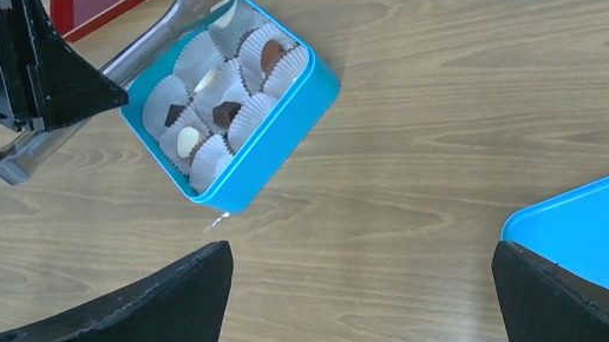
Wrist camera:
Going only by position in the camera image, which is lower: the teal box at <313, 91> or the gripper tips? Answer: the gripper tips
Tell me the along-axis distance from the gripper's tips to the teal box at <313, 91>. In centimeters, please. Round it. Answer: 30 cm
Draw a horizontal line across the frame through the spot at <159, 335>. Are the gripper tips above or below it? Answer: above
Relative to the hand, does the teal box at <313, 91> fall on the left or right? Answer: left
